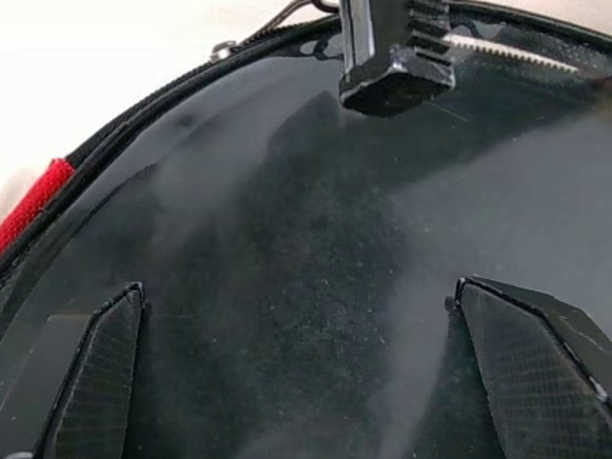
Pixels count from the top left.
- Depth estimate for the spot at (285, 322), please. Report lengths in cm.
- 10.3 centimeters.
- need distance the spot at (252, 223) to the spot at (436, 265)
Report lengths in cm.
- 3.7 centimeters.
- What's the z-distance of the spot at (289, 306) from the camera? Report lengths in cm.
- 10.4 centimeters.
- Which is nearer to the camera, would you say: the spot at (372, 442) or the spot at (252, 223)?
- The spot at (372, 442).
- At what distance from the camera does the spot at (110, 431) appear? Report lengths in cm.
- 7.5 centimeters.
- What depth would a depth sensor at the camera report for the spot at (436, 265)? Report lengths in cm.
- 11.1 centimeters.
